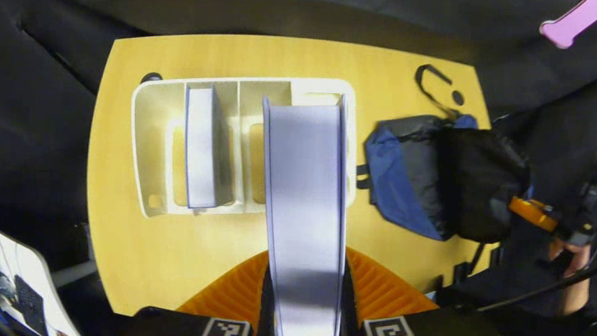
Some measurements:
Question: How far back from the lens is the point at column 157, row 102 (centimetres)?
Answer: ~38.2 cm

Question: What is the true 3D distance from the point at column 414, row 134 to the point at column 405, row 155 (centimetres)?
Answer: ~6.2 cm

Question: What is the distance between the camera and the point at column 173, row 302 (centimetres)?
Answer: ~46.8 cm

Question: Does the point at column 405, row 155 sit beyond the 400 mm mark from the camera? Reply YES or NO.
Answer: YES

